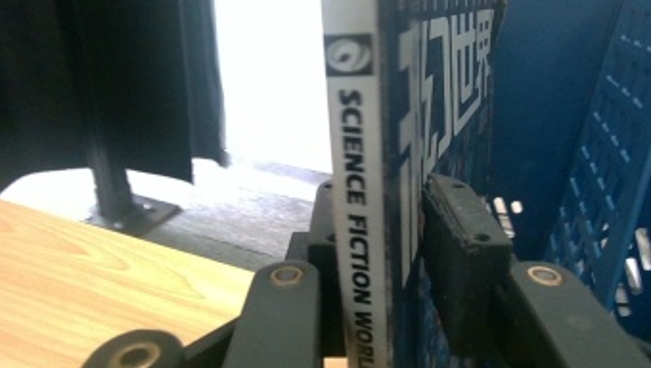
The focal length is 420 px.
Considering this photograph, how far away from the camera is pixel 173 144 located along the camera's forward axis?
1443mm

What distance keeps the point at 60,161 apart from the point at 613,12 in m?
1.610

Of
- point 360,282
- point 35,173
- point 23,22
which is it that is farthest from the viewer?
point 35,173

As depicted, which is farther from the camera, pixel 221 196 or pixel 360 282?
pixel 221 196

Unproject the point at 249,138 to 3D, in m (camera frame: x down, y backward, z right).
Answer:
(-0.202, -1.900, -0.336)

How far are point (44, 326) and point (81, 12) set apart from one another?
1193 millimetres

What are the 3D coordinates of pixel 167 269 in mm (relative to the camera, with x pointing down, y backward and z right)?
(79, -394, -145)

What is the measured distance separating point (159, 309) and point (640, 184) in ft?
1.115

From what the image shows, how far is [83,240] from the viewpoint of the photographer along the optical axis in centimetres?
42.7

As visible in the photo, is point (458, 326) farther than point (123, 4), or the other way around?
point (123, 4)

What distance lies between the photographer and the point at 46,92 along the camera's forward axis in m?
1.346

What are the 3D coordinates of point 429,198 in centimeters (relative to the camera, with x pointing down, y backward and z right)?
(0.3, -8.5, 2.2)

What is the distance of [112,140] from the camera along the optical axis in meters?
1.446

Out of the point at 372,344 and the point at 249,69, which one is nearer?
the point at 372,344

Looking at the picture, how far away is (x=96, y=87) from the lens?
134.6 cm

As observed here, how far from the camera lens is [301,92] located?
169.8 cm

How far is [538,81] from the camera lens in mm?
216

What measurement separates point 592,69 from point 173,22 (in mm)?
1285

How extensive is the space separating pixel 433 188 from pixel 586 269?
4.67 inches

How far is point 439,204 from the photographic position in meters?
0.083

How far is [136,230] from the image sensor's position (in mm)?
1506

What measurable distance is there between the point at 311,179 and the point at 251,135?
33.0cm

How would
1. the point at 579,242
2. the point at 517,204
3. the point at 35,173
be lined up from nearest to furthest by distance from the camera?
1. the point at 579,242
2. the point at 517,204
3. the point at 35,173
